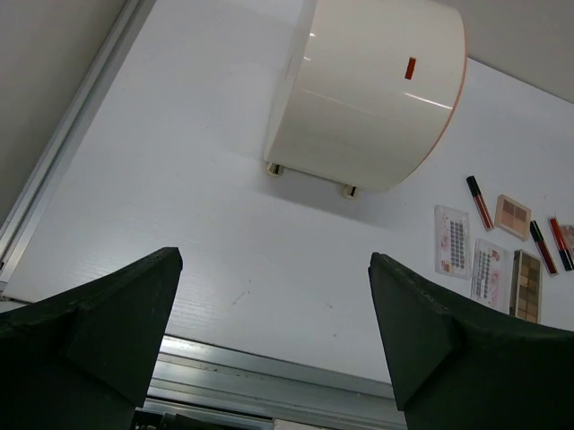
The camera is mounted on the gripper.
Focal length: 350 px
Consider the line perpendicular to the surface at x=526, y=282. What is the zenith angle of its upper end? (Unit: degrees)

1 degree

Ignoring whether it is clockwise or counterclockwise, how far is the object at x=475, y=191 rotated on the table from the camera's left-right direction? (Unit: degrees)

75 degrees

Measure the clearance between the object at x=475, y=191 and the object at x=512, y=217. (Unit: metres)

0.009 meters

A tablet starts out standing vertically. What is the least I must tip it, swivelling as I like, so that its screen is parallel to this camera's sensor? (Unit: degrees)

64 degrees

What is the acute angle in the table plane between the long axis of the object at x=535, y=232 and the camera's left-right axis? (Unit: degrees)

75 degrees

